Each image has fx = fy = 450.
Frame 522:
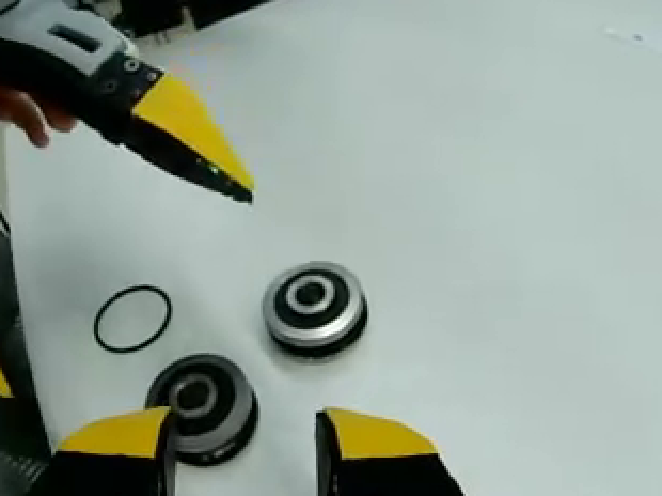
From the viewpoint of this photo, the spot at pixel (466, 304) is 198 millimetres away.
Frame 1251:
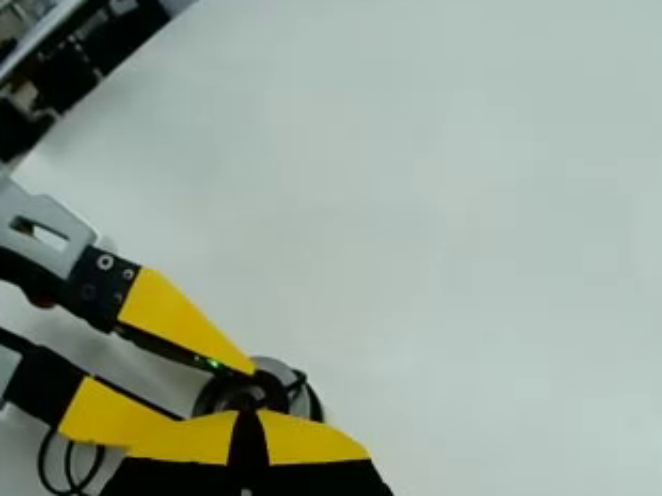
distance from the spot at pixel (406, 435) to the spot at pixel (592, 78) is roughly 187 millimetres
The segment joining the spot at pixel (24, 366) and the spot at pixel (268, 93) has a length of 244 millimetres.
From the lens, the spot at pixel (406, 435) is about 134 millimetres away.
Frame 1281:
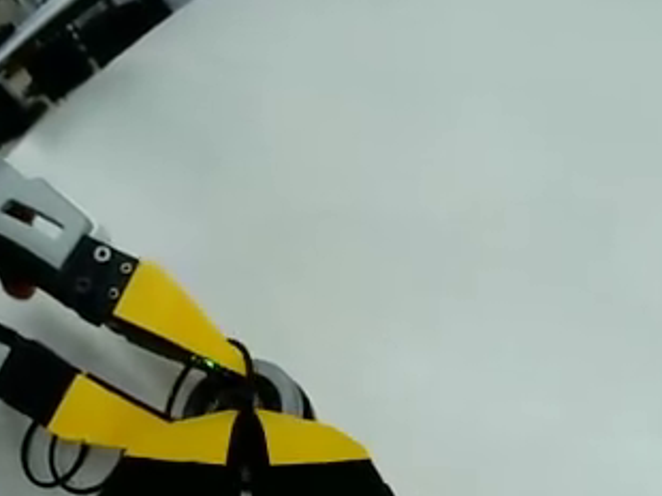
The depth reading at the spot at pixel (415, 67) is 263 millimetres.
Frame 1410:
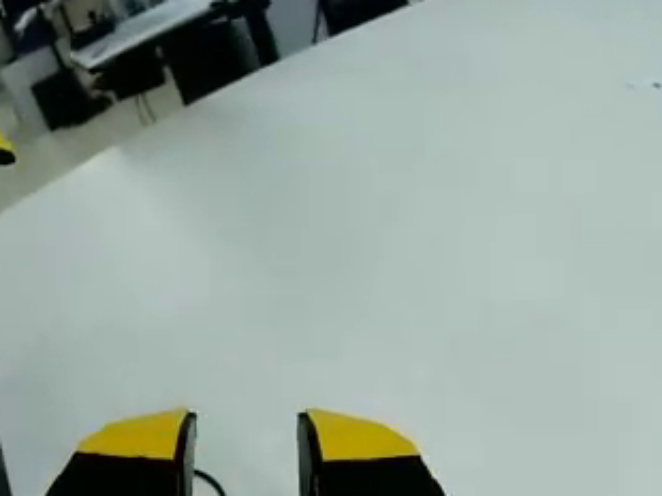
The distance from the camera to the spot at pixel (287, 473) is 174 millimetres.
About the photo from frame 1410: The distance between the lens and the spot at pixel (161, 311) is 262 millimetres.
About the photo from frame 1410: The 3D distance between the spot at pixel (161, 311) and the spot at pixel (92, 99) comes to 3460 millimetres.
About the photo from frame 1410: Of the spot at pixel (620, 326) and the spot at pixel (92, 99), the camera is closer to the spot at pixel (620, 326).
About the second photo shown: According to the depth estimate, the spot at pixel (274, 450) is 88 millimetres from the camera.
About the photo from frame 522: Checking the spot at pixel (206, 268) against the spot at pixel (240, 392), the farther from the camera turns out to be the spot at pixel (206, 268).
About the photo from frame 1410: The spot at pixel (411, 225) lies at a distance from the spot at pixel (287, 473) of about 167 millimetres.
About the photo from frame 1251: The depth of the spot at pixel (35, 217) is 138 millimetres.
